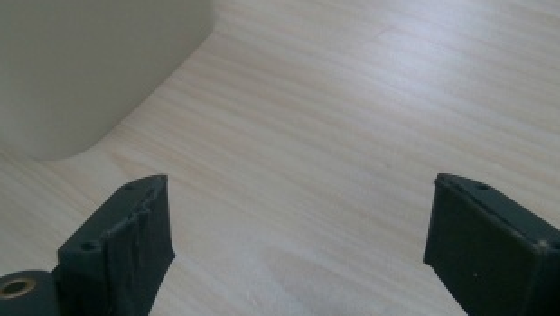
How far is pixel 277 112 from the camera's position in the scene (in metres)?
0.204

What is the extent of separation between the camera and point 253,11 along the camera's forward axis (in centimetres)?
25.1

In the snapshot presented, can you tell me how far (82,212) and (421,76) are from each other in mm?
188

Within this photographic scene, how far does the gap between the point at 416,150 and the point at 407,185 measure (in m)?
0.021

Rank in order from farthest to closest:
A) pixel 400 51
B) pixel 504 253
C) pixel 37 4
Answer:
1. pixel 400 51
2. pixel 37 4
3. pixel 504 253

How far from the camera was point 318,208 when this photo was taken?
17.4 cm

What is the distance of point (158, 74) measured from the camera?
0.206 m

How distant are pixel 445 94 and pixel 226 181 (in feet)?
0.416

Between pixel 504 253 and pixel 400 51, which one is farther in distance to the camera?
pixel 400 51

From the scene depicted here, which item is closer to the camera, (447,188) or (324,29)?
(447,188)

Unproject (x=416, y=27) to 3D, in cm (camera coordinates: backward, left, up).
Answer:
(-24.6, -8.3, 7.9)

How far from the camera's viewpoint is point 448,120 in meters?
0.205

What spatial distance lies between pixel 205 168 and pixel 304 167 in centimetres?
4.7

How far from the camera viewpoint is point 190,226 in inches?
6.56

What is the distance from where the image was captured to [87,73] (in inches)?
6.46

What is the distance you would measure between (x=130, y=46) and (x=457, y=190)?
15.2cm

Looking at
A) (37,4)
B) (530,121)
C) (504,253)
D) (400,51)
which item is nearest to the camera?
(504,253)

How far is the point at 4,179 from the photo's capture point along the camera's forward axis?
17.6 centimetres

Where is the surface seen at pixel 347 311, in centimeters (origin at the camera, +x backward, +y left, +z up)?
(-15.0, -2.6, -5.9)

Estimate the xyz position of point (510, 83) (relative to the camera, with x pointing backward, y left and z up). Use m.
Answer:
(-0.221, -0.126, 0.040)

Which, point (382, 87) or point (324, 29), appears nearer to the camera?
point (382, 87)

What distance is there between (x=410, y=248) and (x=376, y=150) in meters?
0.050

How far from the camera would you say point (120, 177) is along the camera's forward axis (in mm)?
179
